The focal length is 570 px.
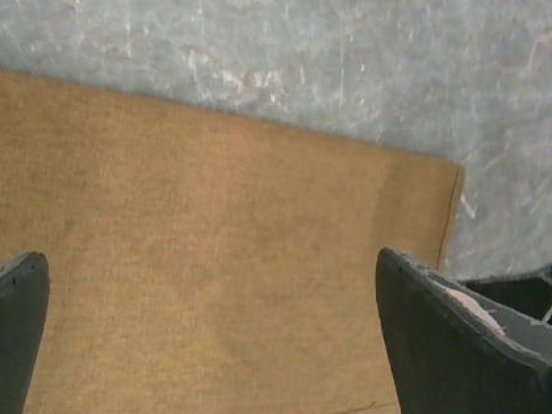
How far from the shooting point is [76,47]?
330mm

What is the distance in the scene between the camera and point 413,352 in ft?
0.407

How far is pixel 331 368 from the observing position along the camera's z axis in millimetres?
479

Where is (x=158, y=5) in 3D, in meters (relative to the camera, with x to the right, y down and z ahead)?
(-0.077, -0.131, 0.360)

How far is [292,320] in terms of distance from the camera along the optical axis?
1.476ft

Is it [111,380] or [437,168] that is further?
[437,168]

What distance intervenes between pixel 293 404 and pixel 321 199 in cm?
16.3

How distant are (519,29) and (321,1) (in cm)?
27.3

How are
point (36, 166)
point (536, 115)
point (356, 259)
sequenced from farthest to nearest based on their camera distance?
point (536, 115) > point (356, 259) > point (36, 166)

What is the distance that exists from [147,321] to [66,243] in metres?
0.078

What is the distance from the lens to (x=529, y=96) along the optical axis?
62.9 centimetres

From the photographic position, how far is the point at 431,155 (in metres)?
0.537

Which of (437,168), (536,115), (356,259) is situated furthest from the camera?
(536,115)

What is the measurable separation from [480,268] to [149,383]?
36.7 cm

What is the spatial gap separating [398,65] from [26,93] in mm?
318

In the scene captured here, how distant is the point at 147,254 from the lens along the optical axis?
36.9 centimetres

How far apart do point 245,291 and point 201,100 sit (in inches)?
5.57

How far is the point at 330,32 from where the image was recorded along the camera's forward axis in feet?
1.481

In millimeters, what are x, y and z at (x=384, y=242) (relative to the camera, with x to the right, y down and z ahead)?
(92, 30, 507)

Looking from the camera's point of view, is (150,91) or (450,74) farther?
(450,74)

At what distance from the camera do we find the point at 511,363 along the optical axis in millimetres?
84

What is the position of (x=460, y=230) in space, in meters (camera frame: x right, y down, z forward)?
(0.177, 0.022, 0.573)

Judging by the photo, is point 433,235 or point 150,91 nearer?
point 150,91
